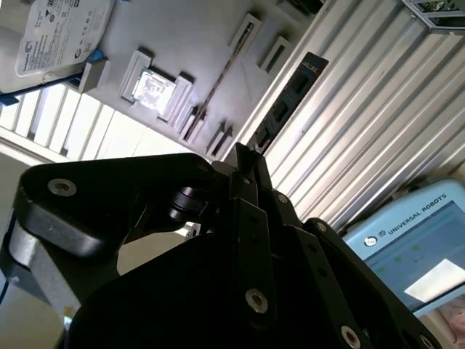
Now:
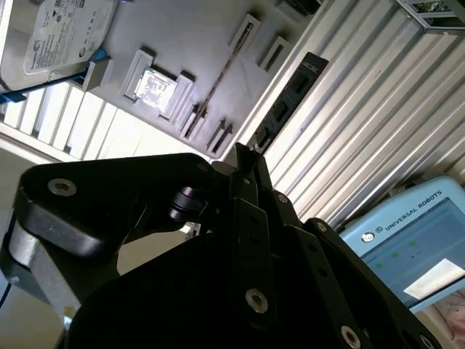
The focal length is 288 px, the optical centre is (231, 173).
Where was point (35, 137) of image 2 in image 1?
[31, 139]
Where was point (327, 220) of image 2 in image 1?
[329, 223]
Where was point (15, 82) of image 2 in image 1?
[7, 84]
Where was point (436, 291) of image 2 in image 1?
[441, 295]
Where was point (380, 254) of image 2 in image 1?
[382, 258]
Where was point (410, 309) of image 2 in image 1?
[414, 313]
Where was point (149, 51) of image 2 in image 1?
[147, 52]
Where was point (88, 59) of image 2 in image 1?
[84, 60]
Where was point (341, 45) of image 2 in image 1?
[343, 45]
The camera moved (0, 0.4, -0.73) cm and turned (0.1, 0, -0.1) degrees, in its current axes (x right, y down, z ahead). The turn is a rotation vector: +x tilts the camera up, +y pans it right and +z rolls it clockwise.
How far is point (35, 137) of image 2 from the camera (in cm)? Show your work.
Same point in image 1: (31, 139)
Lens distortion: small
Without the rotation = (31, 139) rotated by (-0.1, 0, 0.1) degrees = (31, 139)
Shift in x = 31 − 35 = -4 px, too small to triangulate
Depth by eye ≈ 35.0 cm
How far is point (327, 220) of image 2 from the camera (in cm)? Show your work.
Same point in image 1: (329, 223)
Lens distortion: small
Without the rotation = (329, 223) rotated by (-0.1, 0, 0.1) degrees = (329, 224)
Shift in y = 224 − 220 = 4 px, too small to triangulate
Depth by eye ≈ 41.3 cm
